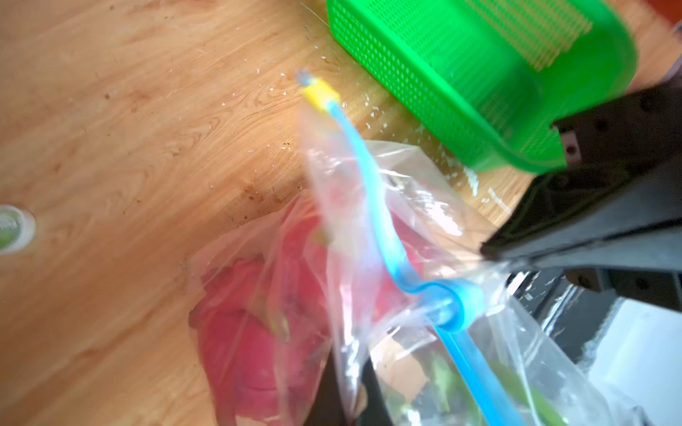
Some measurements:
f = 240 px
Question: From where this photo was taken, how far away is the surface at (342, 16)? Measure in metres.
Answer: about 0.296 m

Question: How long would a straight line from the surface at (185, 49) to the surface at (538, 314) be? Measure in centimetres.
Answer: about 55.5 cm

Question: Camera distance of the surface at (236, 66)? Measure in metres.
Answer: about 0.313 m

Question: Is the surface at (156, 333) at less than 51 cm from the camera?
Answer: yes

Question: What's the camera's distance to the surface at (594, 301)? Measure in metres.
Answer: about 0.322 m

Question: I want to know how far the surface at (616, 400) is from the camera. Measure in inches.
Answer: about 11.7 in

